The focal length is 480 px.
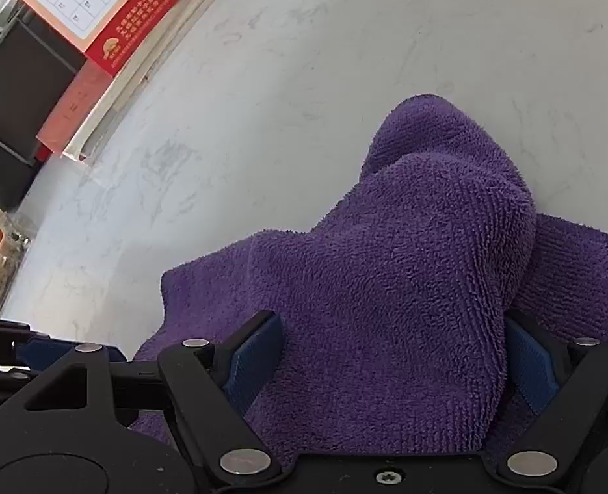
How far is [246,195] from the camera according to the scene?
281mm

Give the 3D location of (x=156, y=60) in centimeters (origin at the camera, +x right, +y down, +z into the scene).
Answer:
(-16.2, -19.0, 47.0)

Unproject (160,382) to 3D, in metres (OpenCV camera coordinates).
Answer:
(-0.028, 0.026, 0.089)

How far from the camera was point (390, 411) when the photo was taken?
0.122 meters

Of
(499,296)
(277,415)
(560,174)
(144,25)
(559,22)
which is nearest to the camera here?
(499,296)

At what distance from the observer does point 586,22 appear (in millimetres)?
187

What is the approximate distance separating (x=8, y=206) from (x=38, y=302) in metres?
0.250

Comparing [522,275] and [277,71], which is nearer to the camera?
[522,275]

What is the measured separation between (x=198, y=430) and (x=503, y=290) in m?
0.088

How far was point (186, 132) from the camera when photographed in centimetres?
36.2

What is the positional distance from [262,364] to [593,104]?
16.5 cm

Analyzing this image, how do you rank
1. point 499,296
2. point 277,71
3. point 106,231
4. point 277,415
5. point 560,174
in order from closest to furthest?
point 499,296 → point 277,415 → point 560,174 → point 277,71 → point 106,231

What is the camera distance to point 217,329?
0.181 m

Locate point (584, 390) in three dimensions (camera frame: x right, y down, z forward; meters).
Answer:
(0.046, 0.025, 0.069)

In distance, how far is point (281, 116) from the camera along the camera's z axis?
29.5 cm

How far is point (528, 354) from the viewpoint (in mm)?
99

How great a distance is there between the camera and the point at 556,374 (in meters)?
0.085

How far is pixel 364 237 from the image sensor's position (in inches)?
5.34

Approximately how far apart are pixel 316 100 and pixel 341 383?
194 mm

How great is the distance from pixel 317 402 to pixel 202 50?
0.381 metres

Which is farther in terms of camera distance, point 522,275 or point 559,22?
point 559,22

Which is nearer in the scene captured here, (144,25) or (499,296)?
(499,296)

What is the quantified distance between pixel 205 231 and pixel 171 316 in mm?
82
